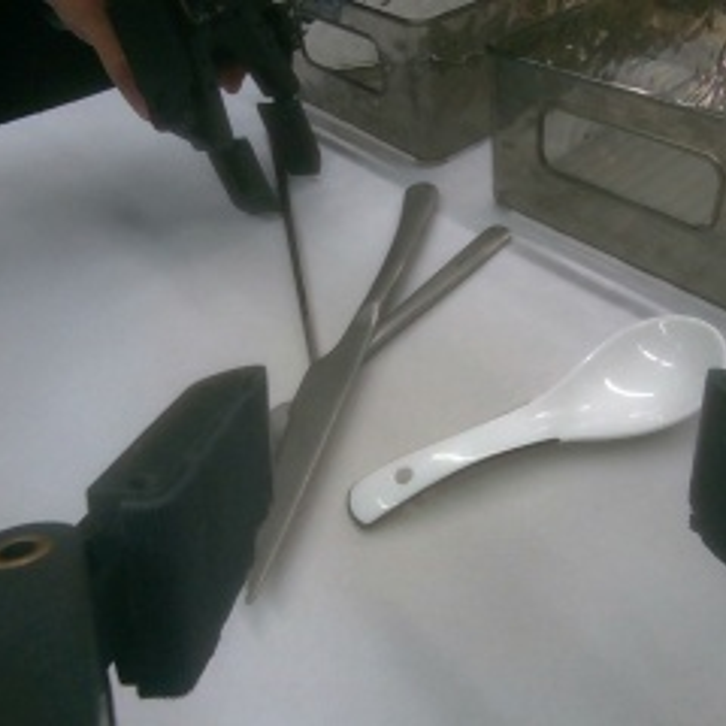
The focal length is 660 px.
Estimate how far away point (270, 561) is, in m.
0.20
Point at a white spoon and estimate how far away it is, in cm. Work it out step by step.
Location: (630, 391)
Edges: (395, 460), (725, 350)
Size in the image = √((725 - 395)² + (460 - 350)²) = 348 px
True size ≈ 11.8 cm
Depth = focal length · true size / size in the image = 660 · 11.8 / 348 = 22.4 cm
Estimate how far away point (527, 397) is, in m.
0.24
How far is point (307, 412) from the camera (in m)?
0.23
